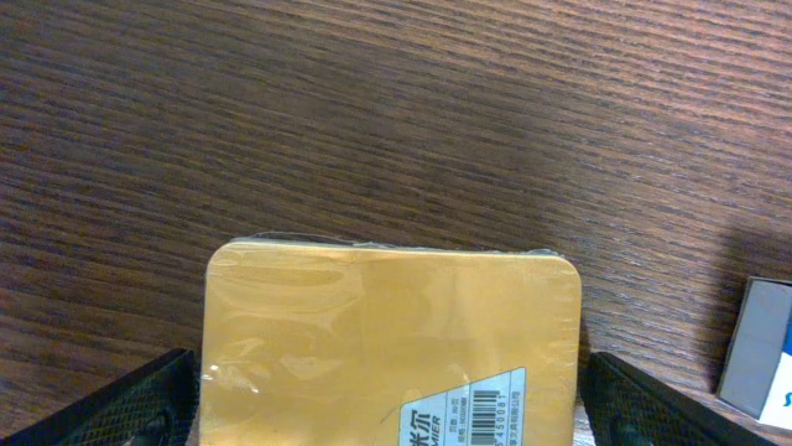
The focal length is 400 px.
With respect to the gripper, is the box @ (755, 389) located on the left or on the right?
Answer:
It's right for the box @ (755, 389).
